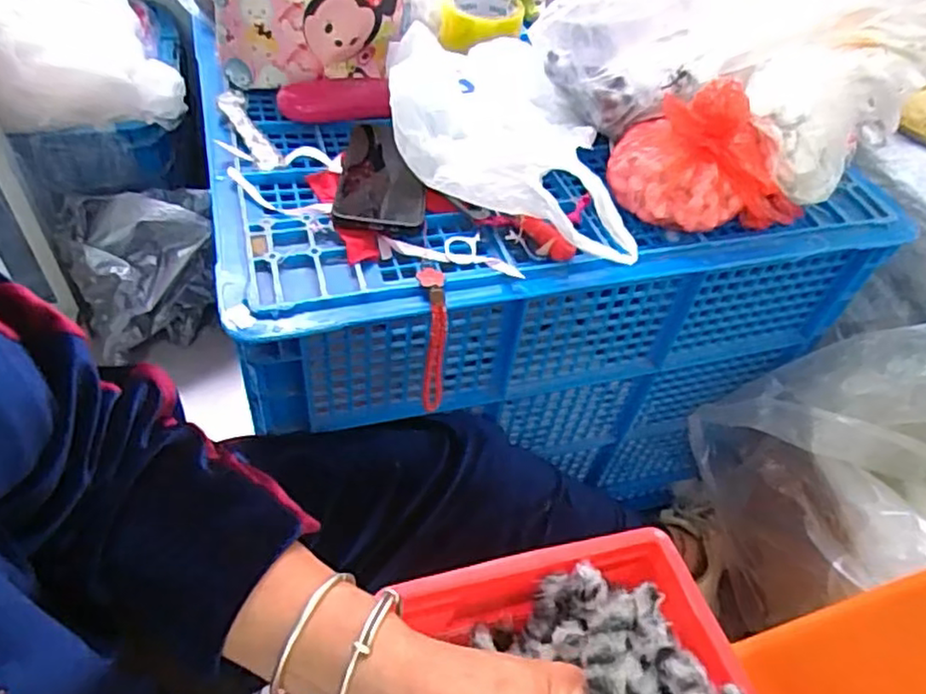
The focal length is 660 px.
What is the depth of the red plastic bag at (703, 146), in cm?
59.1
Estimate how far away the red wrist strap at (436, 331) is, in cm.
56.6
